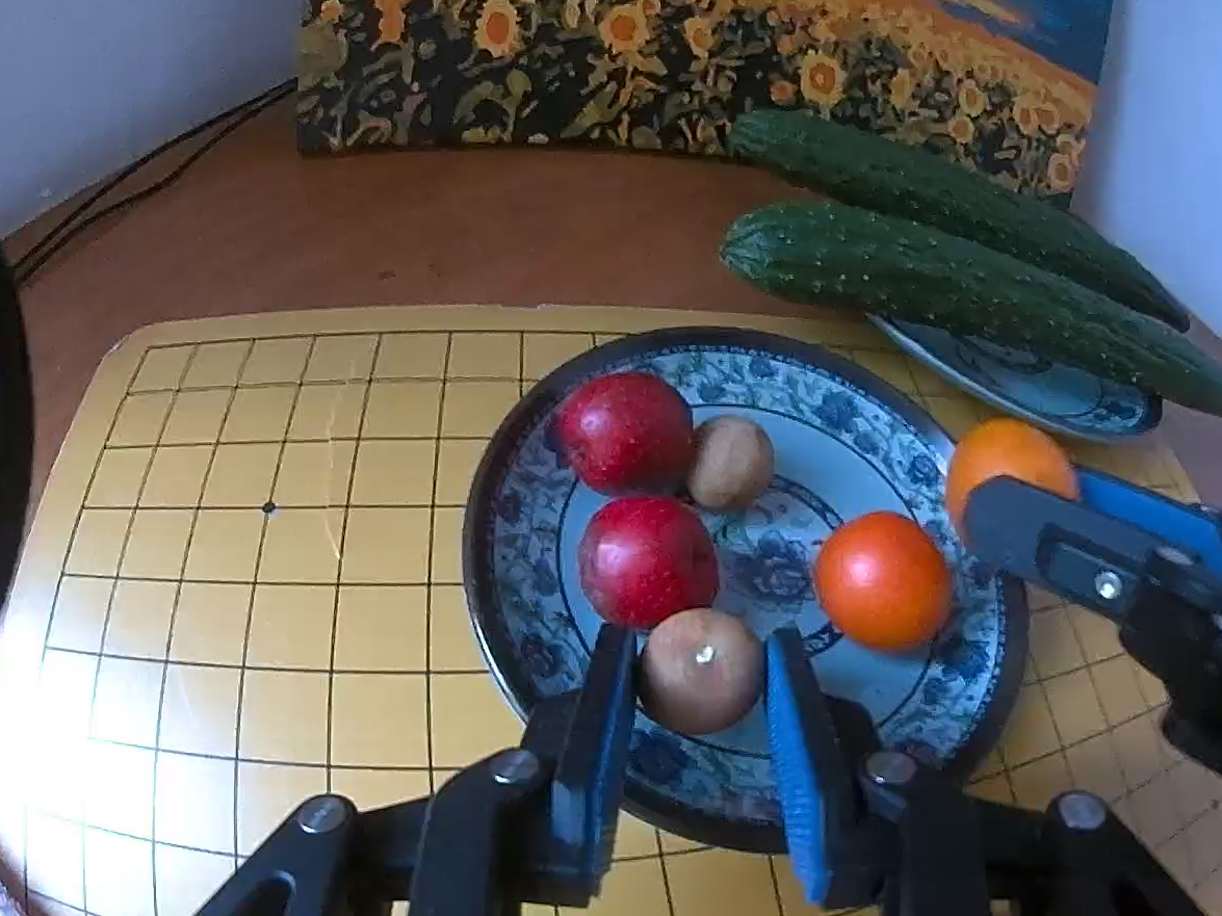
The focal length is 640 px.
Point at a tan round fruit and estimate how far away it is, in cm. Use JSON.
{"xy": [705, 660], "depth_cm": 11.0}
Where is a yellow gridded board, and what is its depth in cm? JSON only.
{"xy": [237, 660], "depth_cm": 11.8}
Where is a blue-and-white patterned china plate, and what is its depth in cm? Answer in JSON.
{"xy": [1058, 397], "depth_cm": 23.1}
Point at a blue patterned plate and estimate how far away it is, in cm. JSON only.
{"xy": [855, 449], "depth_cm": 19.2}
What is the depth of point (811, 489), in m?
0.18
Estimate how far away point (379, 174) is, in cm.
25.1
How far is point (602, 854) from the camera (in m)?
0.07
